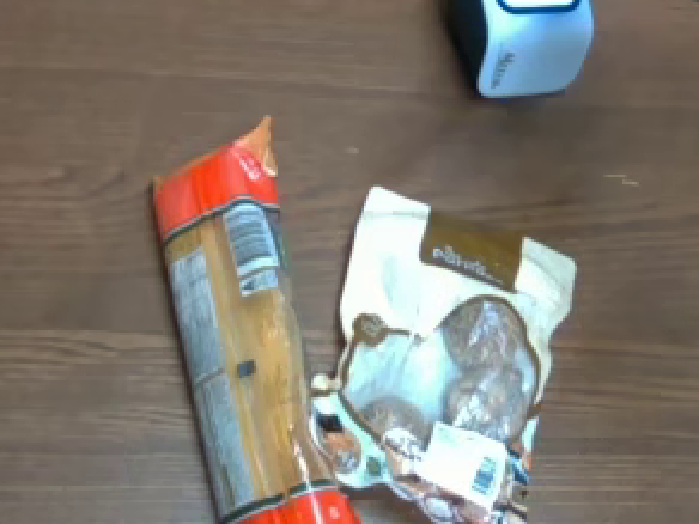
The width across the white packet seen at (458, 288) works out to 4.9 inches.
The distance from the white packet seen at (458, 288) to the white barcode scanner seen at (523, 15) is 8.7 inches.
